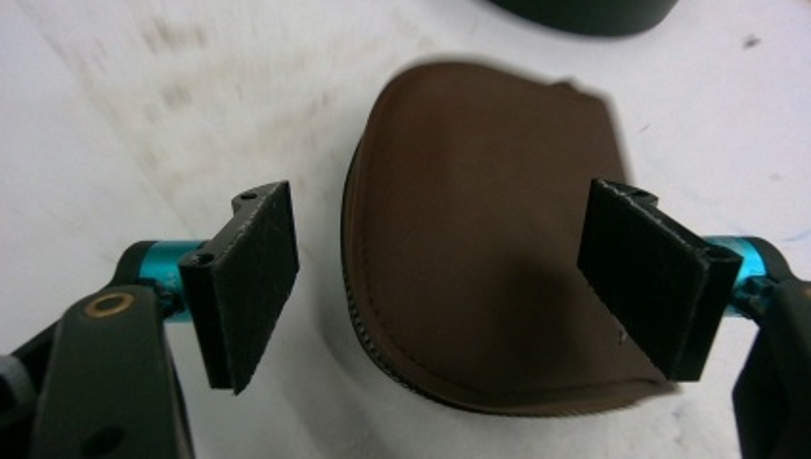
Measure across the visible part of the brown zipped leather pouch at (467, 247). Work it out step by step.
Physical size ≈ 6.0 cm
Edge pixels: (345, 273), (582, 223)
Apparent size = sqrt((582 - 345)^2 + (273 - 223)^2) = 242 px
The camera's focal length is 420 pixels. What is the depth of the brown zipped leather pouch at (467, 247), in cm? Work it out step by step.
Depth = focal length * physical size / apparent size = 420 * 6.0 / 242 = 10.4 cm
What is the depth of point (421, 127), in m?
0.11
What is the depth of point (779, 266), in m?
0.08
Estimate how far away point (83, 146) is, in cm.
13.1
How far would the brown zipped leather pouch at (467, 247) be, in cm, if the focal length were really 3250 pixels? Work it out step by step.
Depth = focal length * physical size / apparent size = 3250 * 6.0 / 242 = 80.6 cm
